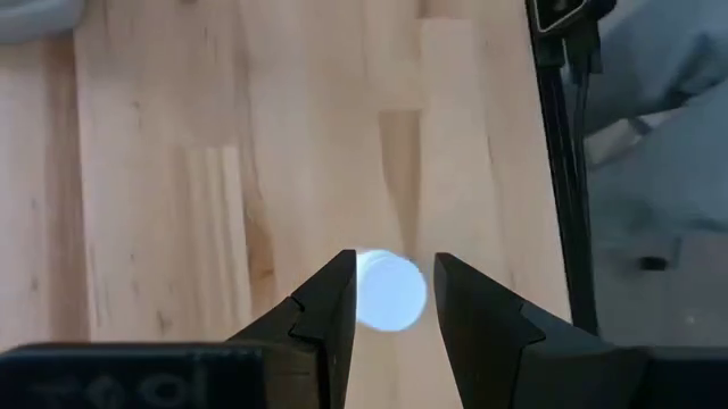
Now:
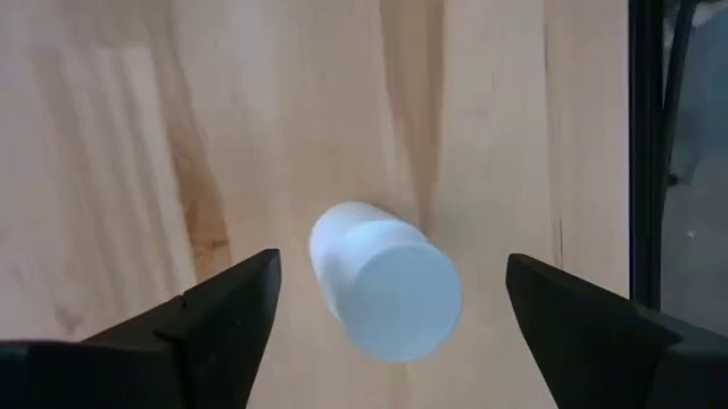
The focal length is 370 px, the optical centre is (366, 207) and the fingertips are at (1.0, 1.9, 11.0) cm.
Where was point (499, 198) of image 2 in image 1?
[464, 246]
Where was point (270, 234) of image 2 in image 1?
[302, 264]
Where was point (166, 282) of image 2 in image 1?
[231, 301]
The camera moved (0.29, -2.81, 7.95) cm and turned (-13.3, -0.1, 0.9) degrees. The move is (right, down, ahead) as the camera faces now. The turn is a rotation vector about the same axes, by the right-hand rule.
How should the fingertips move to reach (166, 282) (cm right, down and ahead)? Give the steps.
In image 1: (231, 301)
Lens distortion: small
Without the rotation = (231, 301) rotated by (13.3, 0.1, -0.9) degrees = (237, 215)
Parallax in x = 237 - 166 = 71 px
Pixels from centre = 237 - 366 = -129 px
Depth = (focal length * move right - pixels from centre * move ahead) / parallax = (370 * 0.29 - (-129) * 7.95) / 71 = (107.3 - (-1025.55)) / 71 = 1132.85 / 71 = 16.0 cm
Right of the camera = (x - centre x) * depth / focal length = (166 - 366) * 16.0 / 370 = -8.6 cm
Down from the camera = (y - centre y) * depth / focal length = (282 - 207) * 16.0 / 370 = 3.2 cm
From the fingertips = (right, down, depth) - fingertips = (-8.6, 3.2, 16.0) - (1.0, 1.9, 11.0) = (-9.6, 1.3, 5.0) cm
Is that point where the fingertips would close? no
